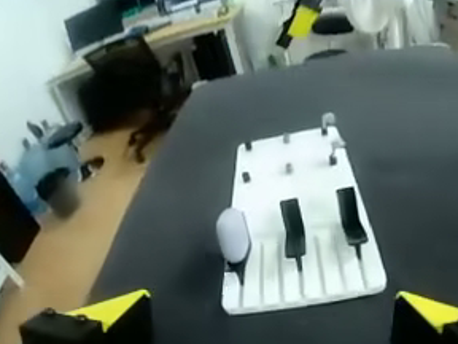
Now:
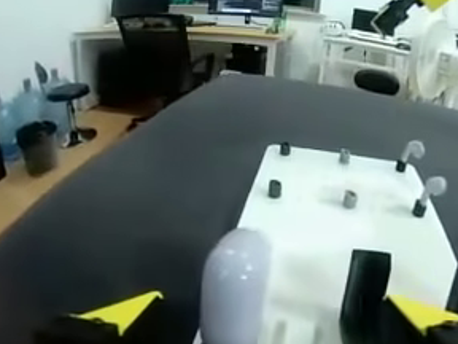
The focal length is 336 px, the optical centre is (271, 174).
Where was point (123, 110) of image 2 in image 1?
[118, 128]
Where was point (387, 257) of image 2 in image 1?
[296, 200]
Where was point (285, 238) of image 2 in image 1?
[257, 204]
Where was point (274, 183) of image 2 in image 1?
[244, 174]
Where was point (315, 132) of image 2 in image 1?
[269, 120]
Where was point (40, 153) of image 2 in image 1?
[62, 196]
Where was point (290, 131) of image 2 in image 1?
[252, 127]
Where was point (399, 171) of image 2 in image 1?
[324, 135]
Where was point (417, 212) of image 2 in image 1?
[332, 162]
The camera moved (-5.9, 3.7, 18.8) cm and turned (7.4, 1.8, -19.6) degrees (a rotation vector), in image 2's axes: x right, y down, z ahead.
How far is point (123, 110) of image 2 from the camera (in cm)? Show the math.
In image 1: (118, 128)
Lens distortion: too large to triangulate
Estimated depth ≈ 259.7 cm
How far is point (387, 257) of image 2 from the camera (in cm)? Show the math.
In image 1: (296, 200)
Lens distortion: too large to triangulate
Estimated depth ≈ 15.2 cm
